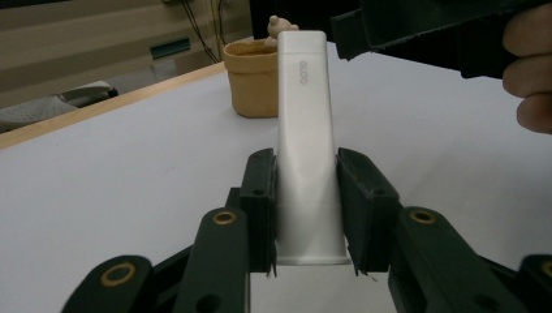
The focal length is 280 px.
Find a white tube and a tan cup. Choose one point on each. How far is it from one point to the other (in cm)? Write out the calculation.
White tube: at (309, 238), depth: about 7.8 cm
Tan cup: at (250, 59), depth: about 29.9 cm
Offset in the image plane: about 13.1 cm
Depth offset = 29.9 - 7.8 = 22.1 cm
Straight-line distance = sqrt(offset in the image plane^2 + depth offset^2) = sqrt(13.1^2 + 22.1^2) = 25.7 cm
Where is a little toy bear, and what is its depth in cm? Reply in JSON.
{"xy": [279, 24], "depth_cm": 31.7}
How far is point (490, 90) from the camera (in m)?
0.38
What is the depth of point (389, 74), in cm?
43.5
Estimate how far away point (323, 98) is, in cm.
9.6
